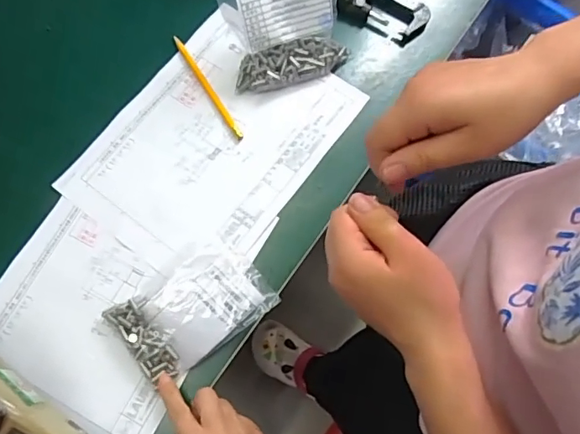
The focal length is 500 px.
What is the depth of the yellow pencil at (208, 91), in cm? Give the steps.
Opposite edges: (173, 36), (241, 139)
True size across the line of sight: about 13.9 cm
Size in the image = sqrt((241 - 173)^2 + (139 - 36)^2) = 123 px
Depth = focal length * true size / size in the image = 500 * 13.9 / 123 = 56.5 cm
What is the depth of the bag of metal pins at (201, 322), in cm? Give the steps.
Opposite edges: (129, 352), (252, 264)
True size across the line of sight: about 14.9 cm
Size in the image = sqrt((252 - 129)^2 + (352 - 264)^2) = 151 px
Depth = focal length * true size / size in the image = 500 * 14.9 / 151 = 49.3 cm
